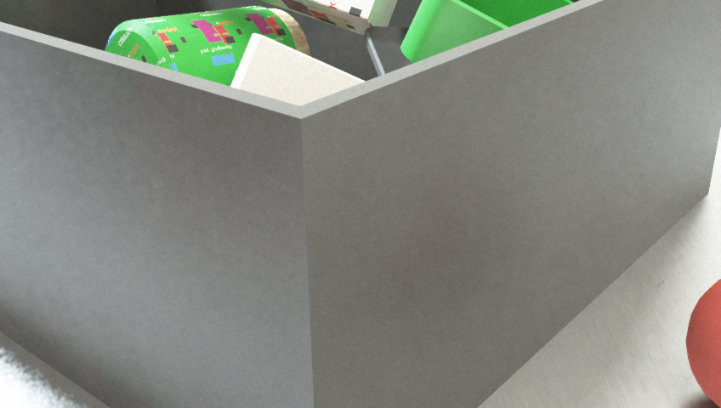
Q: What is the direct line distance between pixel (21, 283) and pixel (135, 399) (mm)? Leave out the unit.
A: 88
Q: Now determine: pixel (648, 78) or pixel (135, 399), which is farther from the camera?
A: pixel (648, 78)
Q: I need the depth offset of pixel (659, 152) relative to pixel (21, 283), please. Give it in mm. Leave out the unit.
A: 78
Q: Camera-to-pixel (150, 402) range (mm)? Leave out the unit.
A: 360
